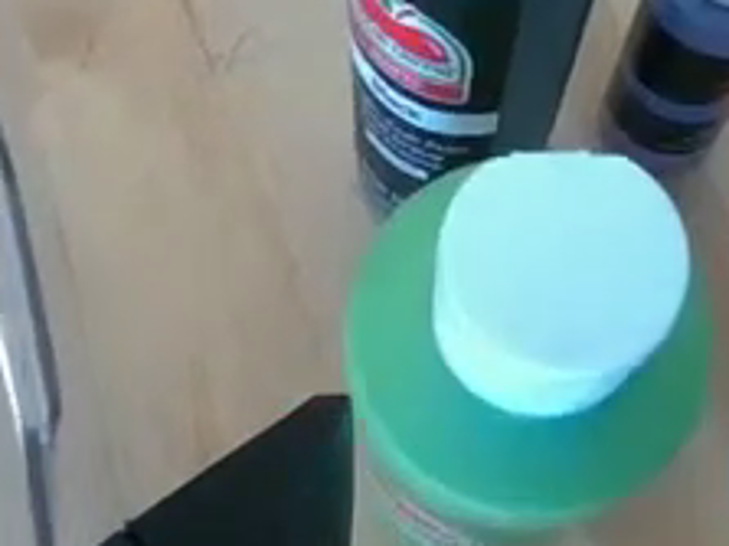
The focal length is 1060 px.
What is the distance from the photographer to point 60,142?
299 mm

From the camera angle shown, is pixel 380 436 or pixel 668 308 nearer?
pixel 668 308

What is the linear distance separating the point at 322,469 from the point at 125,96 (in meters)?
0.23

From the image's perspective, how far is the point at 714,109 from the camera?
0.831ft

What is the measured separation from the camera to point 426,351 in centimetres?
13.2

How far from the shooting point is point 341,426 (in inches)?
3.93

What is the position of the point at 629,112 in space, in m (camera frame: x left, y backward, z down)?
(-0.069, -0.269, -0.042)

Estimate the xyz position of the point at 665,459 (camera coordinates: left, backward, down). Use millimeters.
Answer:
(-38, -132, 24)

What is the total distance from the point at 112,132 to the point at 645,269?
0.22 m

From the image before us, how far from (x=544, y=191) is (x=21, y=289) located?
0.20m

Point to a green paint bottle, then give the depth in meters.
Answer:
(527, 429), 0.128 meters

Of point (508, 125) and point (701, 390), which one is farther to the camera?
point (508, 125)

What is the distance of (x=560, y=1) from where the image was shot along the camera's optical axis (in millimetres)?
181

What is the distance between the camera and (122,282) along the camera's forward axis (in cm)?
28.5

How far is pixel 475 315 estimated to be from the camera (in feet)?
0.36

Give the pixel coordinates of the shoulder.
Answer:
(371, 482)

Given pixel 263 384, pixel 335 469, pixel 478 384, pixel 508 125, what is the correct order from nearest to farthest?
pixel 335 469, pixel 478 384, pixel 508 125, pixel 263 384

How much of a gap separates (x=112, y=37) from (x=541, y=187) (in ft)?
0.73

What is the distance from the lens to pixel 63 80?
305mm
